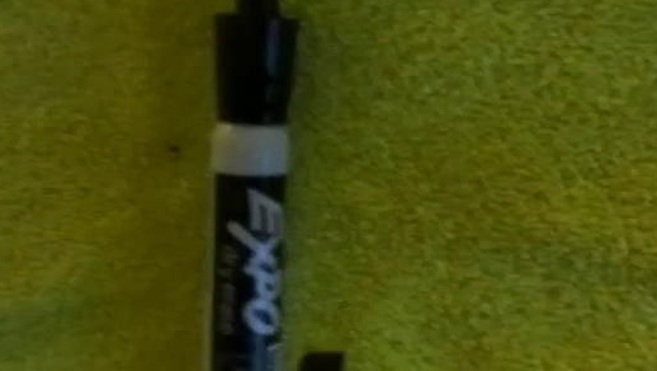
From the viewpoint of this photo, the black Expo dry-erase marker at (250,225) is 21.3 centimeters away.
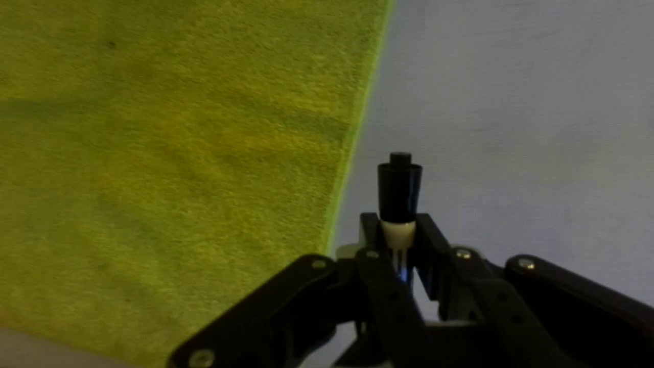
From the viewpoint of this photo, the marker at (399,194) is 15.2 centimeters away.
